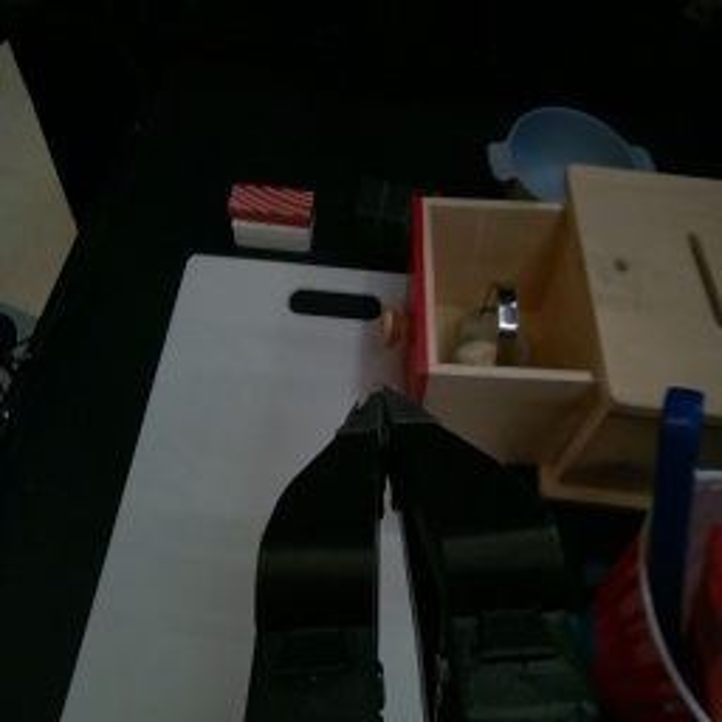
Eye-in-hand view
what is distance of point (x=164, y=311) to the camera
I'd estimate 37.6 centimeters.

How far does the camera sit from point (x=249, y=635)?
About 26.4 centimeters.

How far from the camera would you say point (x=255, y=514) is?
Point (x=255, y=514) sits about 29.9 centimeters away.

Camera distance of point (x=573, y=678)?
The camera is 6.5 centimeters from point (x=573, y=678).

Point (x=221, y=356) is how far from the camera?
Maybe 35.7 centimeters.

How do point (x=503, y=415) and point (x=523, y=294) compare, which is closer to the camera?
The closer one is point (x=503, y=415).

